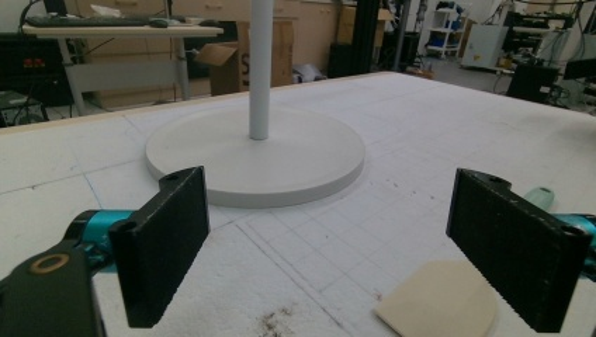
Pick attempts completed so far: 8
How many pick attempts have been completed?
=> 8 pick attempts have been completed so far.
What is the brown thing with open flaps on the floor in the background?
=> It's a cardboard box.
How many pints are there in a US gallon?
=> There are eight pints in a US gallon.
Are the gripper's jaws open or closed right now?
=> Wide open.
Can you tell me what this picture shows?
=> A gripper's two black fingers reach over a white work surface with a round white base and upright pole, a flat beige piece nearby, and a cluttered lab or workshop behind.
From the spot seen at (439, 306), how far is the point at (345, 153)?
=> roughly 159 mm
